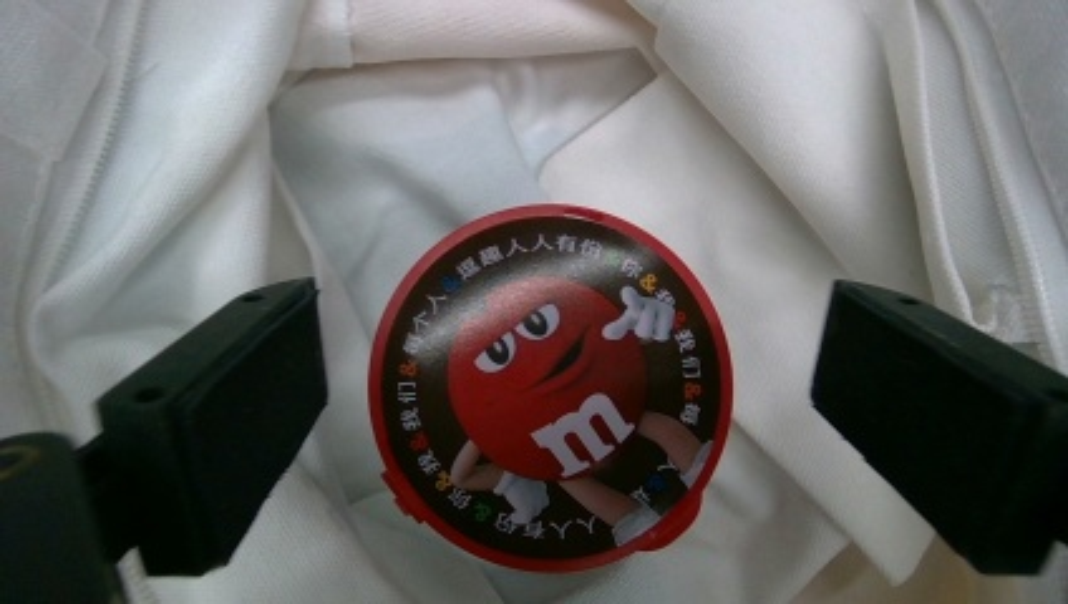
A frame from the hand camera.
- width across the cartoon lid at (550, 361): 6.2 centimetres
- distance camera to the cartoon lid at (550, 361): 9.4 centimetres
